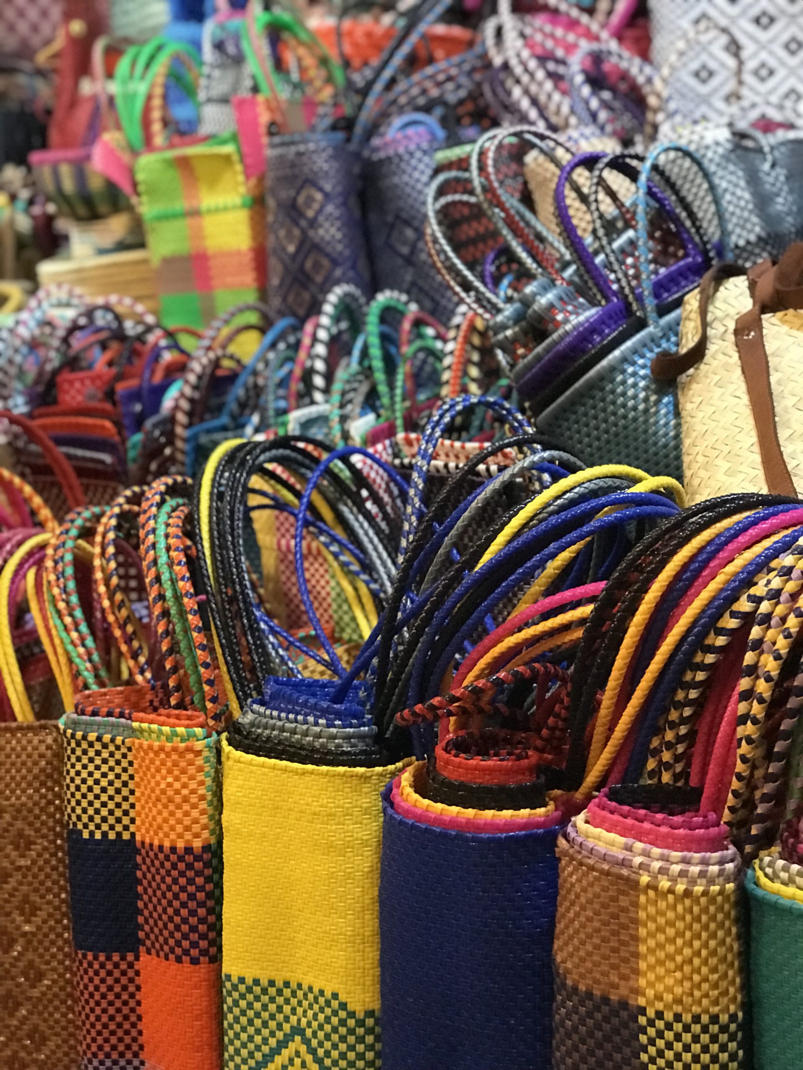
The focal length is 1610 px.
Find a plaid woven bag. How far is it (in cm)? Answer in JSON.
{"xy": [201, 229], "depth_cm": 307.3}
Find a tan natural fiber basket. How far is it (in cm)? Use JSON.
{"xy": [105, 275], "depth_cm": 333.4}
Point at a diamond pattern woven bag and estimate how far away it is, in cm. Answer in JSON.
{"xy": [404, 216], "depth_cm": 286.9}
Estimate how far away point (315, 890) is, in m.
1.90
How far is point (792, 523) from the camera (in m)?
1.82
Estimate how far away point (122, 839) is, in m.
2.01
